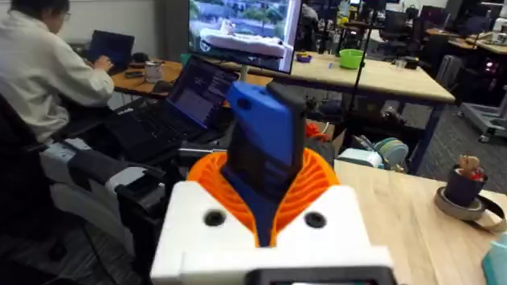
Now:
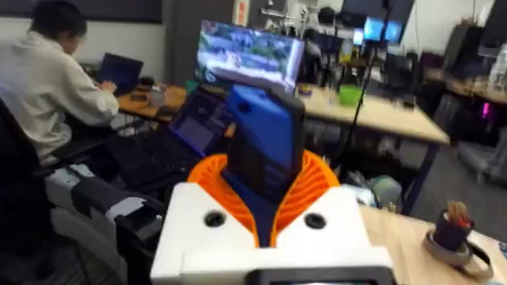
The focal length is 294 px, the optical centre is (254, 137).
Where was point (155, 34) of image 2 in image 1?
[144, 5]
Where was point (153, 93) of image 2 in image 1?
[148, 69]
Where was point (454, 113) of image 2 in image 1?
[457, 71]
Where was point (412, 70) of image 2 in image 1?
[413, 25]
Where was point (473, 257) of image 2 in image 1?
[486, 212]
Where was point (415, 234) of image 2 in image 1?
[426, 192]
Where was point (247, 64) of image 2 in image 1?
[241, 30]
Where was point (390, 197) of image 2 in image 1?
[397, 158]
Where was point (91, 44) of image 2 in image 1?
[77, 22]
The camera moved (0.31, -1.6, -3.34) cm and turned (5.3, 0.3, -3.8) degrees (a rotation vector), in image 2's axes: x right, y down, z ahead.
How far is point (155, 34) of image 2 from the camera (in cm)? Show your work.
In image 1: (144, 5)
Lens distortion: small
Without the rotation = (144, 5) rotated by (-5.3, -0.3, 3.8) degrees = (154, 30)
Parallax in y = 30 − 34 = -4 px, too small to triangulate
Depth by eye ≈ 381.4 cm
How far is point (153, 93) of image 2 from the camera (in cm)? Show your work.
In image 1: (148, 69)
Lens distortion: small
Without the rotation = (148, 69) rotated by (-5.3, -0.3, 3.8) degrees = (152, 90)
Parallax in y = 90 − 93 = -3 px, too small to triangulate
Depth by eye ≈ 199.2 cm
